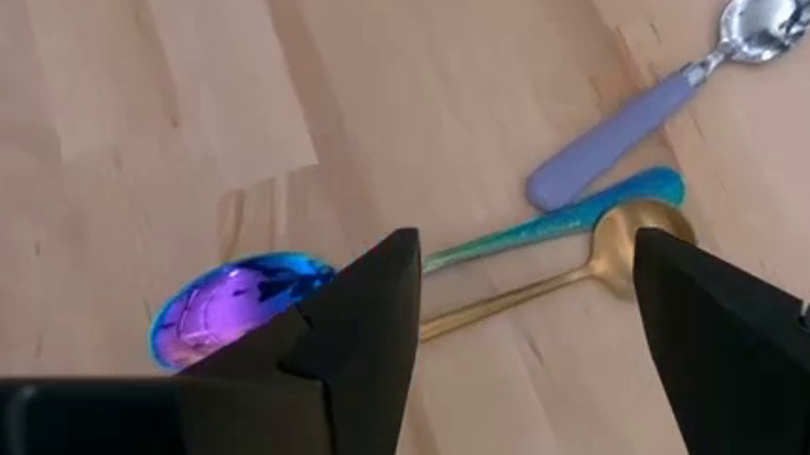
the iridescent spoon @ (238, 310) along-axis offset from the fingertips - 7.2 centimeters.
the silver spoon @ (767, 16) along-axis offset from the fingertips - 17.5 centimeters.
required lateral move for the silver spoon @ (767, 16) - Right.
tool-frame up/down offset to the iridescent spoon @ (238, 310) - Down: 6.5 centimeters.
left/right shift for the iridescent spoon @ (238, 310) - Left: 8.9 centimeters.
